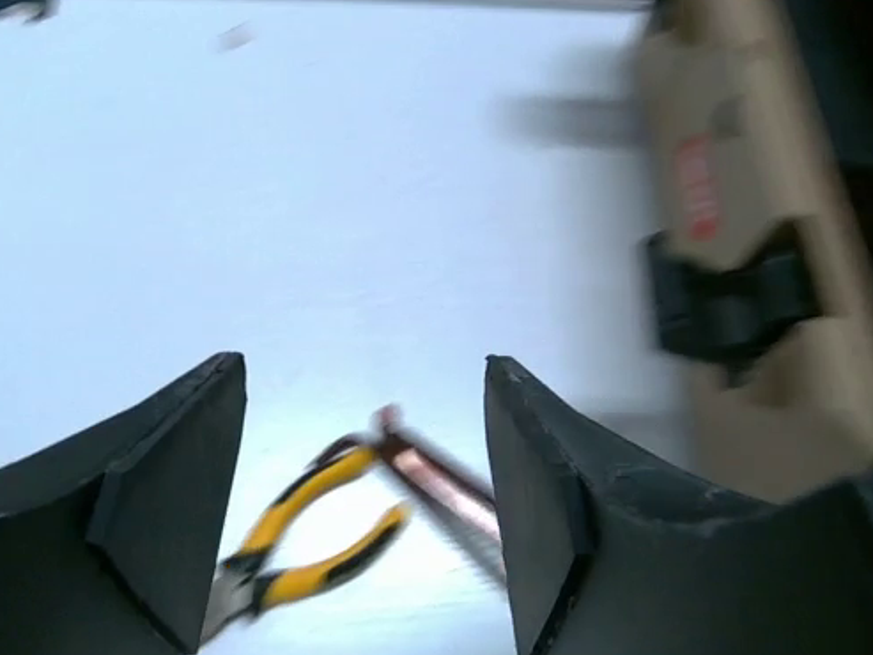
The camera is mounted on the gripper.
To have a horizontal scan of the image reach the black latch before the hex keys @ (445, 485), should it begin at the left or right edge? right
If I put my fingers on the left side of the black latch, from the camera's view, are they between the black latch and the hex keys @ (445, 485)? yes
